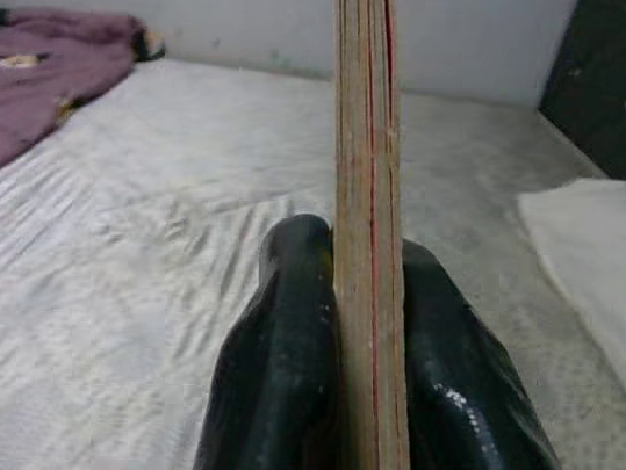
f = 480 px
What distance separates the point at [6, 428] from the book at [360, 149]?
Approx. 0.500 m.
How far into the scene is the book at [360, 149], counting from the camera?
Approx. 0.071 m.
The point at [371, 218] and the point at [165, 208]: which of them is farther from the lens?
The point at [165, 208].
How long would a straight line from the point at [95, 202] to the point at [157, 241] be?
Approx. 0.150 m.
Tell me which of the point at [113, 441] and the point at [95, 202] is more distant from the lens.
The point at [95, 202].
